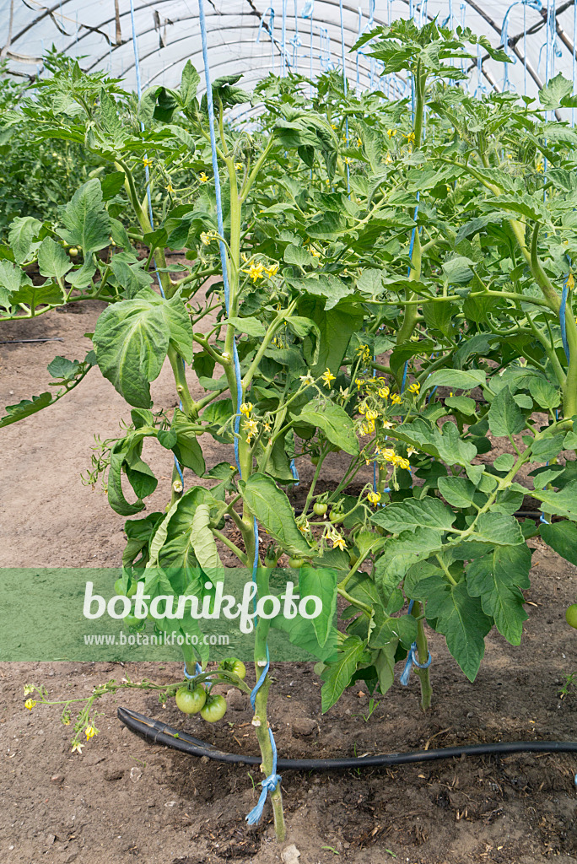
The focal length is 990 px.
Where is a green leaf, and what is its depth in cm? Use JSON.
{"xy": [140, 342], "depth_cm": 112.6}
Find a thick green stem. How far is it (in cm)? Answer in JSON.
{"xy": [262, 707], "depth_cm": 140.7}
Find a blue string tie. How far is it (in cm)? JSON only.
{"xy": [266, 786], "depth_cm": 142.9}
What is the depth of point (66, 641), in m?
1.92
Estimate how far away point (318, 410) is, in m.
1.28
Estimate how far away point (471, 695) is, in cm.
180.9
